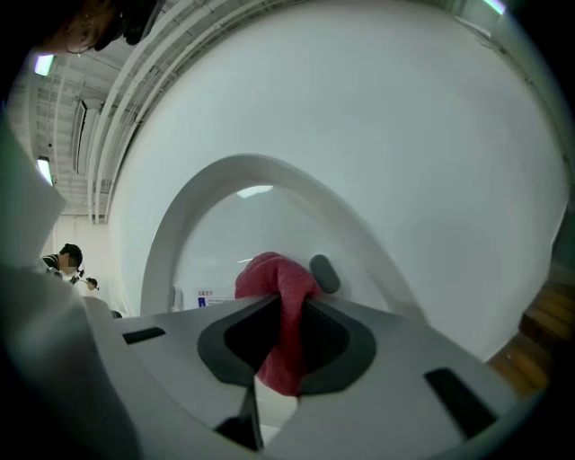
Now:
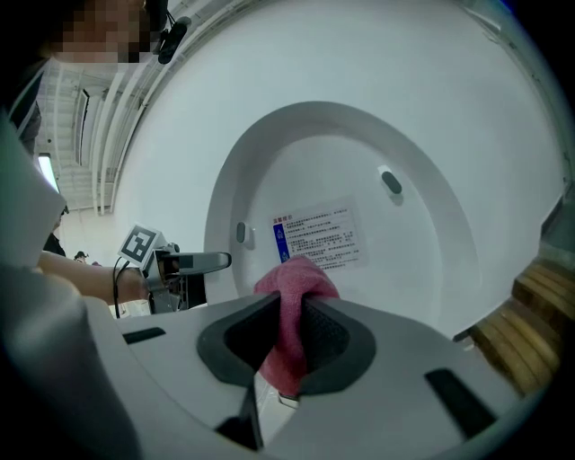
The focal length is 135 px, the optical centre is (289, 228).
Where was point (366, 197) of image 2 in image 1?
hidden
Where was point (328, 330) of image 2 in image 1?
on the gripper
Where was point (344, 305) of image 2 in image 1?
on the gripper
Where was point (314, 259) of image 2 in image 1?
hidden
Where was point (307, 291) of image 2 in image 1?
on the gripper
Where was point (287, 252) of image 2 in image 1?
hidden
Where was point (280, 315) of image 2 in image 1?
on the gripper
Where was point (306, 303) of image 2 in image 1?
on the gripper
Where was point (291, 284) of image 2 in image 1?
on the gripper
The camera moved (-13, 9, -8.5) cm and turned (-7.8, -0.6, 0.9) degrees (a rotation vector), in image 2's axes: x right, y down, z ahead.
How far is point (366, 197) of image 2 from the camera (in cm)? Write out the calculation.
Match in image 1: hidden, so can't triangulate
Depth by eye ≈ 22.7 cm
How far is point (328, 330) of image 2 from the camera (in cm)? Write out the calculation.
Match in image 1: it moves with the camera, so can't triangulate
Depth by eye ≈ 6.6 cm
